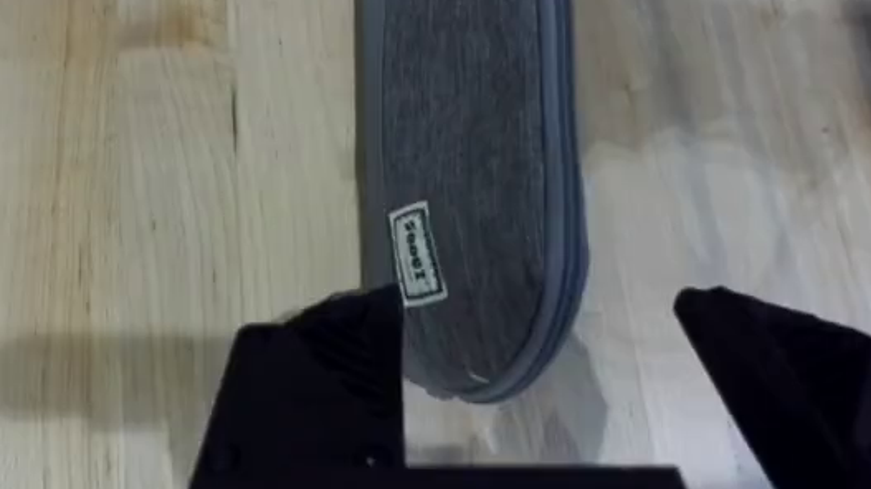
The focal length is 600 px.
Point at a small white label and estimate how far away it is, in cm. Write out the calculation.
Position in the image: (417, 256)
Edges: (404, 206), (427, 305)
Apparent span = sqrt((427 - 404)**2 + (305 - 206)**2) = 102 px
Physical span ~ 3.8 cm
Depth = focal length * physical span / apparent span = 600 * 3.8 / 102 = 22.4 cm
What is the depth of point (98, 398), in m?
0.221
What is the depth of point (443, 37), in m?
0.230
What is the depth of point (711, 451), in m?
0.292
